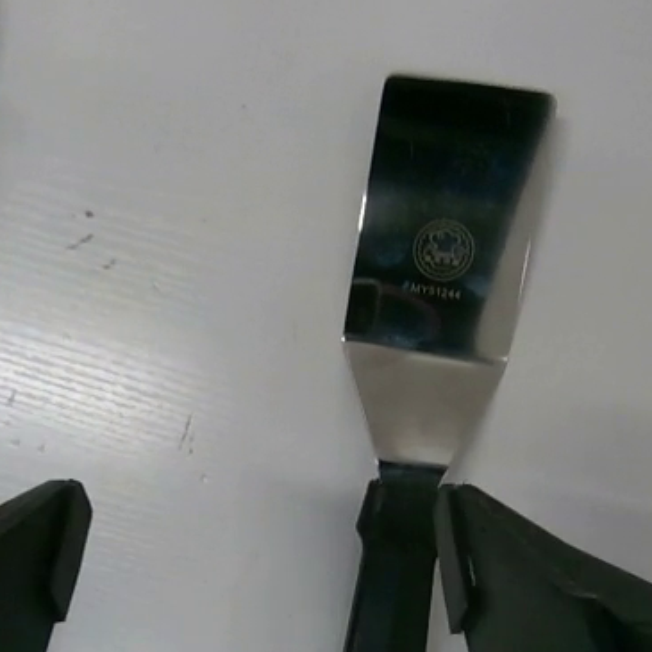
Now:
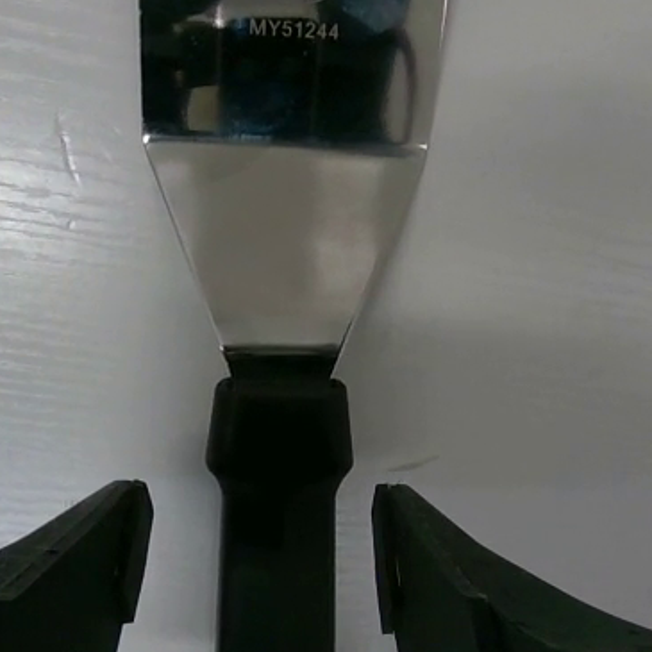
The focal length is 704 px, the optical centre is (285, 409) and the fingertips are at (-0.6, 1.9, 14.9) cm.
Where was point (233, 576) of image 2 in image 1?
[360, 610]
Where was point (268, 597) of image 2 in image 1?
[383, 629]
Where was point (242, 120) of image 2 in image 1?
[400, 335]
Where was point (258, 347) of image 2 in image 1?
[399, 461]
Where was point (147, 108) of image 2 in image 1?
[348, 325]
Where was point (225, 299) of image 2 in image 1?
[381, 431]
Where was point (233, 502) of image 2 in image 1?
[370, 555]
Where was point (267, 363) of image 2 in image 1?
[403, 469]
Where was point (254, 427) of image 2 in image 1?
[391, 506]
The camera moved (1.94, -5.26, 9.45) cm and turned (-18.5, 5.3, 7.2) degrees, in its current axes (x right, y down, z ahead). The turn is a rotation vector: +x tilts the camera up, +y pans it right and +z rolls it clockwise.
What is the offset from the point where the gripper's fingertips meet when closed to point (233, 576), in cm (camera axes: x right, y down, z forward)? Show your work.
Match in image 1: (360, 610)
Lens distortion: small
With the camera's turn undone = (360, 610) rotated by (18.5, -5.3, -7.2) degrees = (302, 371)
Disparity in y = 371 − 576 = -205 px
Pixels from centre = 371 − 409 = -38 px
Depth = (focal length × move down − pixels from centre × move ahead) / disparity = (704 × (-5.26) − (-38) × 9.45) / (-205) = (-3703.04 − (-359.1)) / (-205) = -3343.94 / (-205) = 16.3 cm
Right of the camera = (x − centre x) × depth / focal length = (233 − 285) × 16.3 / 704 = -1.2 cm
Down from the camera = (y − centre y) × depth / focal length = (576 − 409) × 16.3 / 704 = 3.9 cm
From the fingertips = (right, down, depth) − fingertips = (-1.2, 3.9, 16.3) − (-0.6, 1.9, 14.9) = (-0.6, 2.0, 1.4) cm
Is that point where the fingertips would close? no
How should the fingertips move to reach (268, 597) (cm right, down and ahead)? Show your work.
Match in image 1: (383, 629)
Lens distortion: small
With the camera's turn undone = (383, 629) rotated by (18.5, -5.3, -7.2) degrees = (326, 385)
Disparity in y = 385 − 597 = -212 px
Pixels from centre = 385 − 409 = -24 px
Depth = (focal length × move down − pixels from centre × move ahead) / disparity = (704 × (-5.26) − (-24) × 9.45) / (-212) = (-3703.04 − (-226.8)) / (-212) = -3476.24 / (-212) = 16.4 cm
Right of the camera = (x − centre x) × depth / focal length = (268 − 285) × 16.4 / 704 = -0.4 cm
Down from the camera = (y − centre y) × depth / focal length = (597 − 409) × 16.4 / 704 = 4.4 cm
From the fingertips = (right, down, depth) − fingertips = (-0.4, 4.4, 16.4) − (-0.6, 1.9, 14.9) = (0.2, 2.5, 1.5) cm
Is that point where the fingertips would close? no
